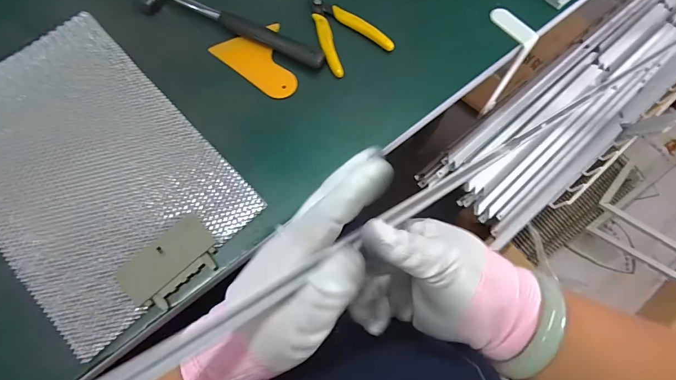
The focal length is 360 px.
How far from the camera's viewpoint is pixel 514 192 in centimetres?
54.4

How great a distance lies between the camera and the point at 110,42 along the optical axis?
16.58 inches

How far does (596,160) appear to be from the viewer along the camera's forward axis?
0.59m

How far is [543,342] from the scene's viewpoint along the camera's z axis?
0.22 metres

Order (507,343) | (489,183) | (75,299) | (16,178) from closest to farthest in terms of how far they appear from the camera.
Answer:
(507,343)
(75,299)
(16,178)
(489,183)

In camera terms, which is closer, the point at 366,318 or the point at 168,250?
the point at 366,318

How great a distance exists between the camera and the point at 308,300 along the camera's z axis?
0.19 meters

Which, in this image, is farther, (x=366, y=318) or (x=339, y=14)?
(x=339, y=14)

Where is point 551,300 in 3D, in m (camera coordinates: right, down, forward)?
(0.136, 0.070, 0.228)

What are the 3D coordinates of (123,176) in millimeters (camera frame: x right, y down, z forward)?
(-215, -14, 366)

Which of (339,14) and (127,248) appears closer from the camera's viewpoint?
(127,248)

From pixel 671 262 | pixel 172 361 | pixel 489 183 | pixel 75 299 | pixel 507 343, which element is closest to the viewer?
pixel 172 361

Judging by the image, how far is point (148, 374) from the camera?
0.16 meters

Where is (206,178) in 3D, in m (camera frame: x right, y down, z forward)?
(-0.132, -0.011, 0.364)

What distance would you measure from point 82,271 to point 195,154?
146 mm

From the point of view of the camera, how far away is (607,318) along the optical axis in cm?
24.5

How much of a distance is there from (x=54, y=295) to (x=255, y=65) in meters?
0.30

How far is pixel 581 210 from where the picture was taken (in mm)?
659

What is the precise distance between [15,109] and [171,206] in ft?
0.73

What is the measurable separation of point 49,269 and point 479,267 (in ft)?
1.22

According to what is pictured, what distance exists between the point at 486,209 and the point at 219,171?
15.20 inches

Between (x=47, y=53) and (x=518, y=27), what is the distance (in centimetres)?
55.8

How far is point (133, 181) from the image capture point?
0.36 meters
